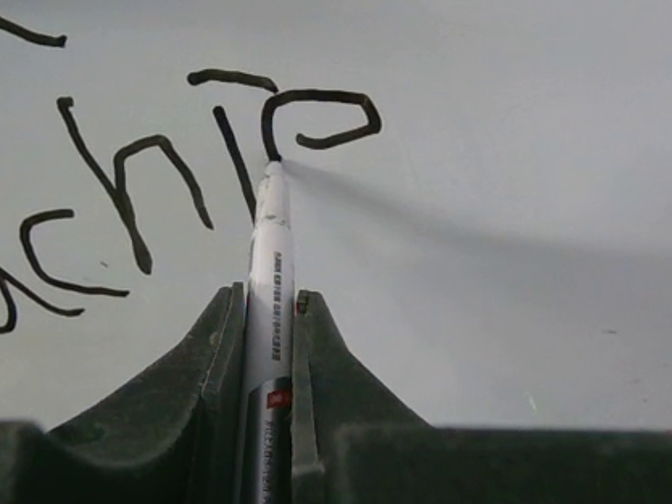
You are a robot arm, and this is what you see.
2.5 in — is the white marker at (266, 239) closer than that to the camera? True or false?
False
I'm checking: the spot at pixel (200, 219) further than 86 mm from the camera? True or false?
True
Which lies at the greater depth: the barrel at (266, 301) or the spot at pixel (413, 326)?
The spot at pixel (413, 326)
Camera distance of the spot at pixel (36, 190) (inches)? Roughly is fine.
8 in
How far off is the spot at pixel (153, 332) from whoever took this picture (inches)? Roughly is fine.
9 in
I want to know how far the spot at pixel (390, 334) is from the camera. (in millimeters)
217 mm
